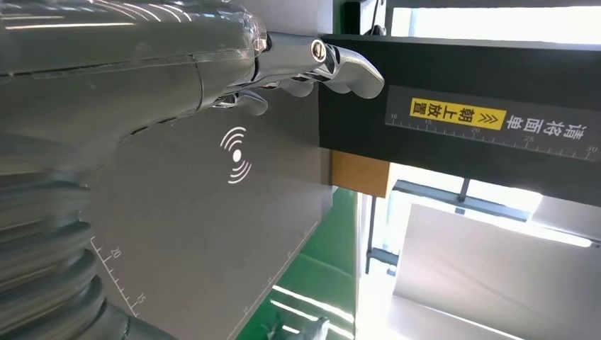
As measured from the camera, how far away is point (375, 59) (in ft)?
1.099

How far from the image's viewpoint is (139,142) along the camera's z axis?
0.186 meters
